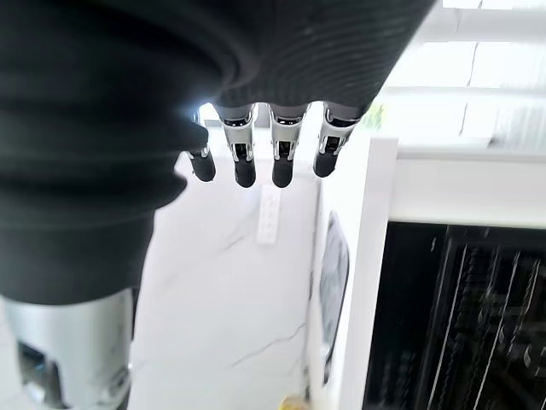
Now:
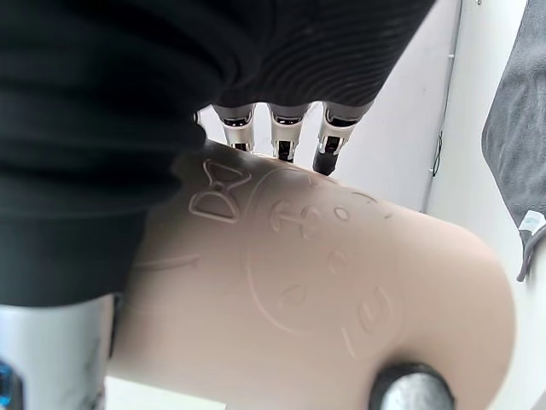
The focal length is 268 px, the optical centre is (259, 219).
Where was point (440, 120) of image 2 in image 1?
[313, 254]
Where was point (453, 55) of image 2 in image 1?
[317, 219]
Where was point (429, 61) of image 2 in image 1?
[304, 219]
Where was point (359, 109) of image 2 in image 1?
on the gripper
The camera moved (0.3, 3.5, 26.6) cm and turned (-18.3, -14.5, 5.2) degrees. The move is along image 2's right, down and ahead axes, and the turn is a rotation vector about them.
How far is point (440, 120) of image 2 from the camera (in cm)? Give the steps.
Match in image 1: (313, 254)
Lens distortion: small
Without the rotation = (313, 254) rotated by (18.3, 14.5, -5.2) degrees = (390, 157)
Shift in x = 390 − 440 = -50 px
Pixels from centre = 390 − 259 = 131 px
Depth = (focal length × move right − pixels from centre × move ahead) ÷ shift = (268 × 0.3 − 131 × 26.6) ÷ (-50) = (80.4 − 3484.6) ÷ (-50) = -3404.2 ÷ (-50) = 68.1 cm
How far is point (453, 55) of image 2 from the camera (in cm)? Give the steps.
Match in image 1: (317, 219)
Lens distortion: small
Without the rotation = (317, 219) rotated by (18.3, 14.5, -5.2) degrees = (396, 116)
Shift in y = 116 − 55 = 61 px
Pixels from centre = 116 − 219 = -103 px
Depth = (focal length × move down − pixels from centre × move ahead) ÷ shift = (268 × 3.5 − (-103) × 26.6) ÷ 61 = (938 − (-2739.8)) ÷ 61 = 3677.8 ÷ 61 = 60.3 cm
